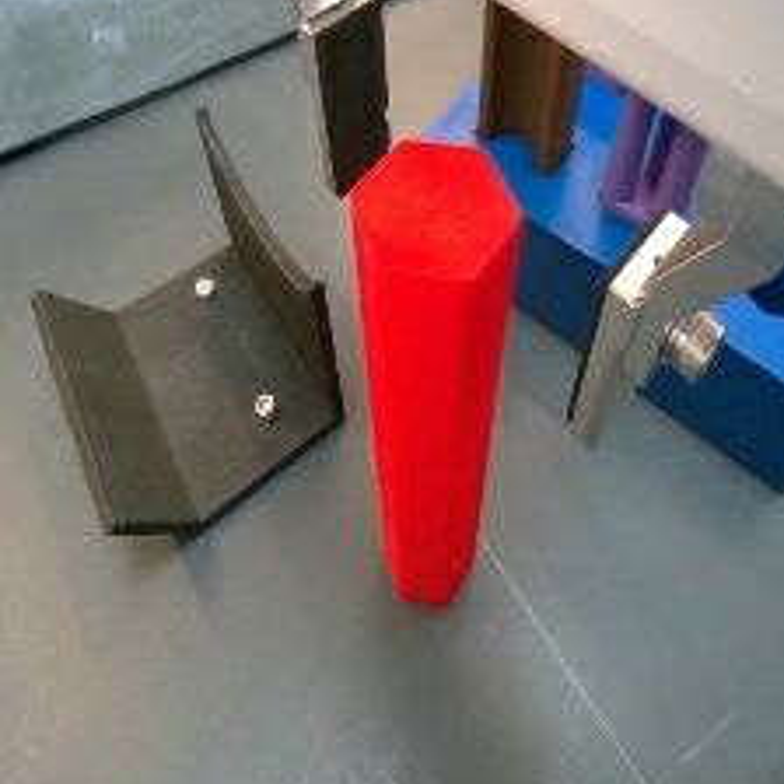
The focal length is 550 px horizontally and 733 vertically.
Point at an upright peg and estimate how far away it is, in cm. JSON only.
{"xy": [428, 369], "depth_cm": 13.8}
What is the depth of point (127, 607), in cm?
23.5
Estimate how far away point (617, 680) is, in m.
0.22
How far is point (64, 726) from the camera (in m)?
0.21
